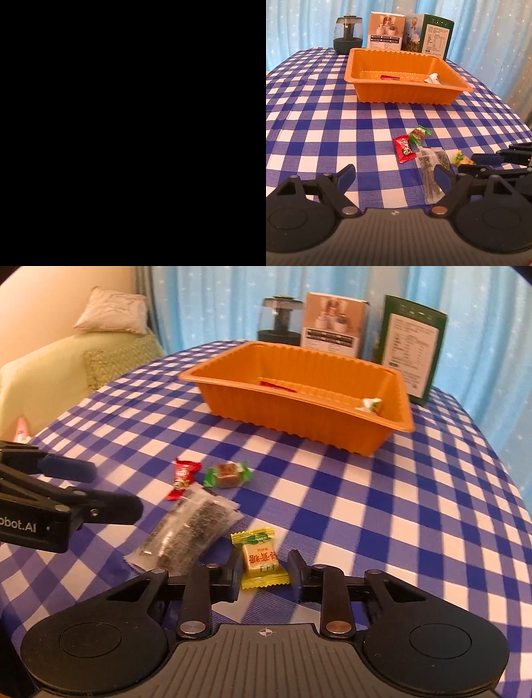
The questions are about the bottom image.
What depth does the camera see the red candy seen at [181, 479] at? Tell me briefly. The camera is 20.8 centimeters from the red candy seen at [181, 479].
What depth does the camera see the spot at [423, 470] at? Tell me briefly. The camera is 25.9 centimeters from the spot at [423, 470].
What depth does the camera see the green-wrapped candy seen at [227, 474] at? Tell me briefly. The camera is 21.8 centimeters from the green-wrapped candy seen at [227, 474].
What depth does the camera see the orange tray seen at [299, 416] at? Tell me briefly. The camera is 25.9 centimeters from the orange tray seen at [299, 416].
What depth does the camera see the yellow candy seen at [261, 559] at? Tell me briefly. The camera is 14.5 centimeters from the yellow candy seen at [261, 559].
What depth does the camera see the spot at [100, 398] at? Tell me briefly. The camera is 38.5 centimeters from the spot at [100, 398].
